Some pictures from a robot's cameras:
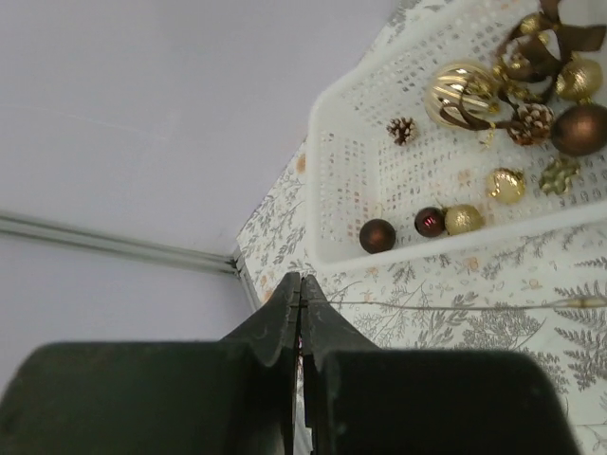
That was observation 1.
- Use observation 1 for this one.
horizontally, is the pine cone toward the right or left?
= right
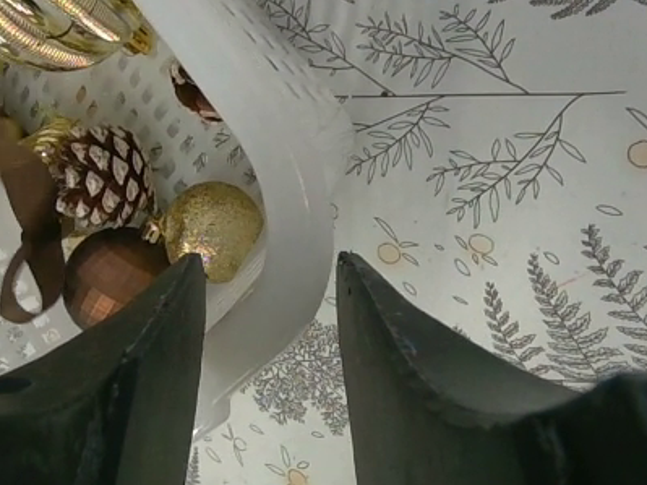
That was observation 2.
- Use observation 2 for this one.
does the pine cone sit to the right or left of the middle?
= left
